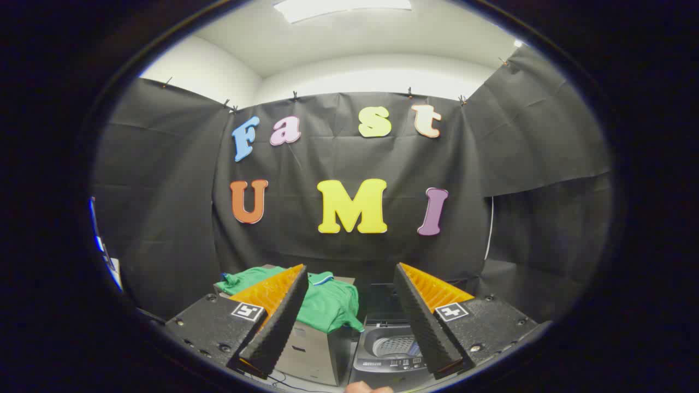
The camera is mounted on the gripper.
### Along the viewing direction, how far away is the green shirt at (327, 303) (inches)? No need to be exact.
15

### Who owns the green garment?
The photo can't tell us who owns it.

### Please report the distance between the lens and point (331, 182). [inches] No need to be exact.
35

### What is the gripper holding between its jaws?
Nothing

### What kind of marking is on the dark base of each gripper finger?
Each has a small square black-and-white marker.

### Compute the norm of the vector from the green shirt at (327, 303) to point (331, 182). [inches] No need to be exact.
26

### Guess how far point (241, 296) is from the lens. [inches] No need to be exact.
3

